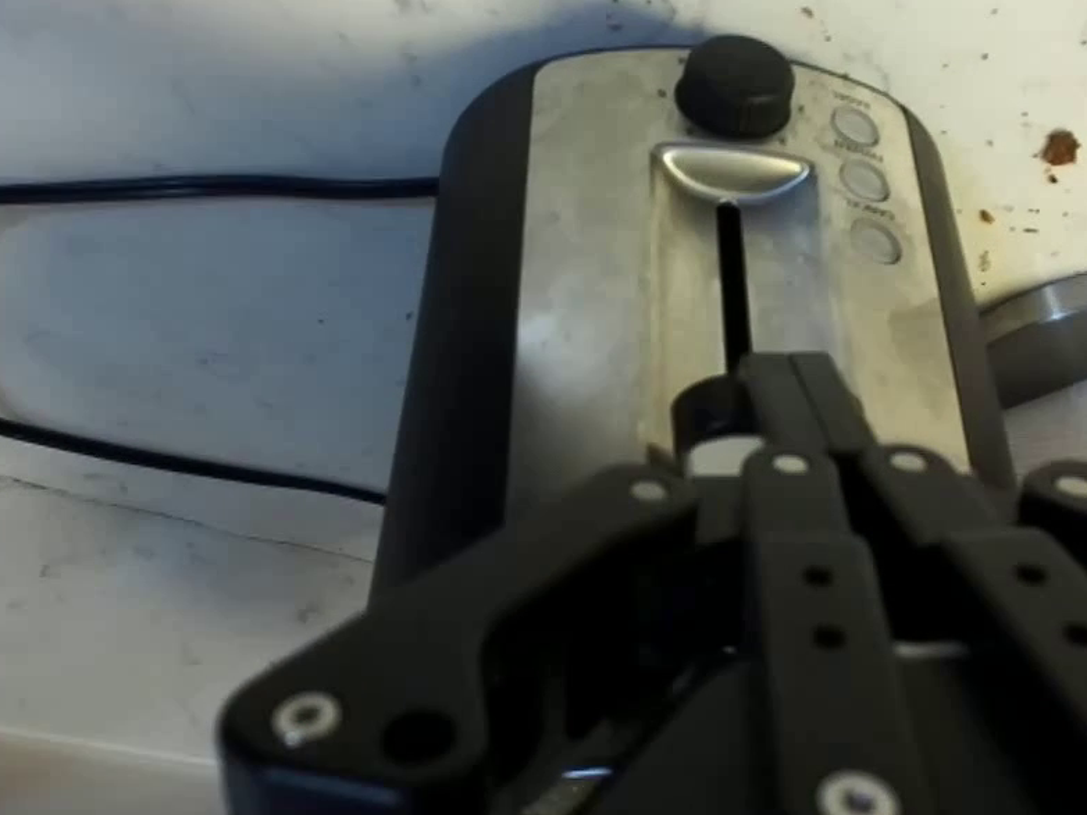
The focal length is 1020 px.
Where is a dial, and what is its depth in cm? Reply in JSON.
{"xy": [736, 88], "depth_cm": 23.4}
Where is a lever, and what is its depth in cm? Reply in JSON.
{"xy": [734, 174], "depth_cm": 23.2}
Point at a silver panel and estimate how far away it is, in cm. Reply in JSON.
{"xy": [594, 317], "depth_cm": 20.1}
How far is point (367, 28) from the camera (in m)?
0.281
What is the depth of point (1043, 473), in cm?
12.6
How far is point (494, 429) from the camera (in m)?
0.190
